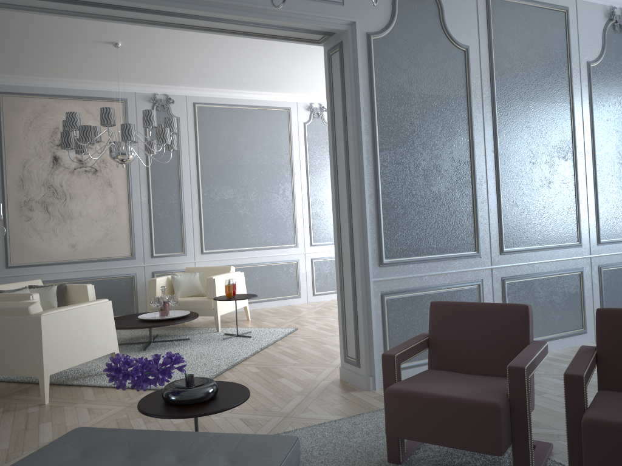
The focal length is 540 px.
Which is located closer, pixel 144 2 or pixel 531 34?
pixel 144 2

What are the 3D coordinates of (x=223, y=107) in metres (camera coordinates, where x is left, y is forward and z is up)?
(1.09, 6.67, 1.44)

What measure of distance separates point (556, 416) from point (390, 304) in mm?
1080

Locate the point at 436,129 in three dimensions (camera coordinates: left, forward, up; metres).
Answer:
(-0.82, 3.53, 0.62)

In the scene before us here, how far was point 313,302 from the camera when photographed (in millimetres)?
7123

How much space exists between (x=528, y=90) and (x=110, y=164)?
4414 mm

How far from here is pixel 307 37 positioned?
3.36m

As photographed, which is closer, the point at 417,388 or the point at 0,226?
the point at 417,388

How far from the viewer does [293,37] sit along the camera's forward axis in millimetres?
3340

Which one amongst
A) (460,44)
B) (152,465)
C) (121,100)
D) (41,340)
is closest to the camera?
(152,465)

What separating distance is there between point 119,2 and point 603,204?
3.74 metres

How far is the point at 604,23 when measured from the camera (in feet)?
14.2

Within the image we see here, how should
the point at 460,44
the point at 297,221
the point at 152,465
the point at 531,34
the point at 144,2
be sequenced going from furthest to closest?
1. the point at 297,221
2. the point at 531,34
3. the point at 460,44
4. the point at 144,2
5. the point at 152,465

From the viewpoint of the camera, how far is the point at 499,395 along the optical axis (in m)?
1.96

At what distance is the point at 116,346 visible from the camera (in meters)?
3.99

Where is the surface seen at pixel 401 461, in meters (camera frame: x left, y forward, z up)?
(-0.37, 2.22, -0.98)

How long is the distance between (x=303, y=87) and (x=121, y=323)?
3.58 meters

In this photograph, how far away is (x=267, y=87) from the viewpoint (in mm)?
6602

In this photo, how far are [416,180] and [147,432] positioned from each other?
7.50 ft

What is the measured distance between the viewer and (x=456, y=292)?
3565 millimetres

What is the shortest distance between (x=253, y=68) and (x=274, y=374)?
345cm

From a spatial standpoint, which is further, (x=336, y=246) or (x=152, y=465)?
(x=336, y=246)

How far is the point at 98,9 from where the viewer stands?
277 centimetres
